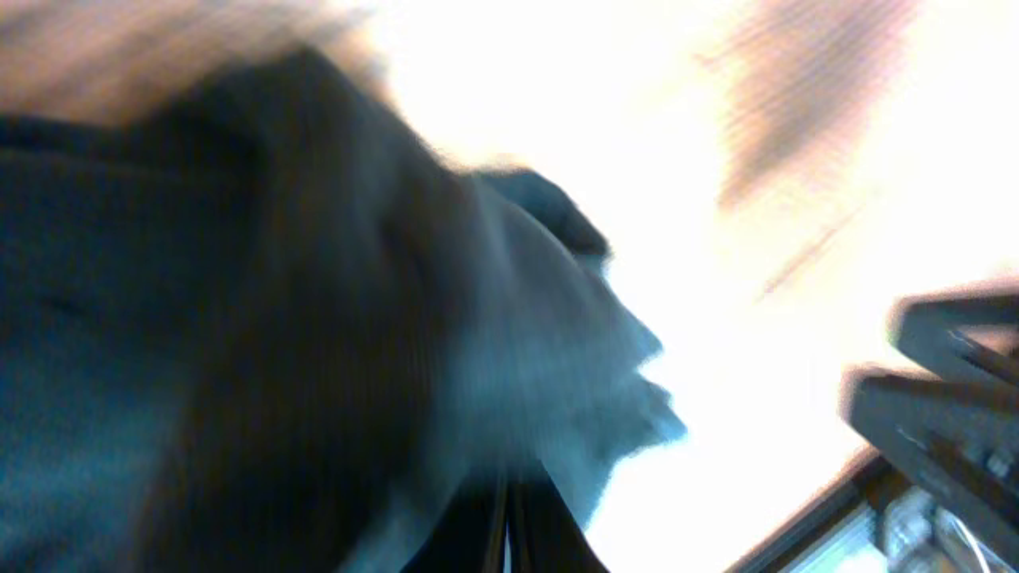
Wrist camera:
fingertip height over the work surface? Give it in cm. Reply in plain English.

The drop is 5.2 centimeters.

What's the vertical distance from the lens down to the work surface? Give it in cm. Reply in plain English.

It's 11.3 centimeters up.

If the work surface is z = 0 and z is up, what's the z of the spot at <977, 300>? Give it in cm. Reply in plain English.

Its height is 6.1 centimeters.

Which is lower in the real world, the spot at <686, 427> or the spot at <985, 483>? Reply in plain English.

It's the spot at <686, 427>.

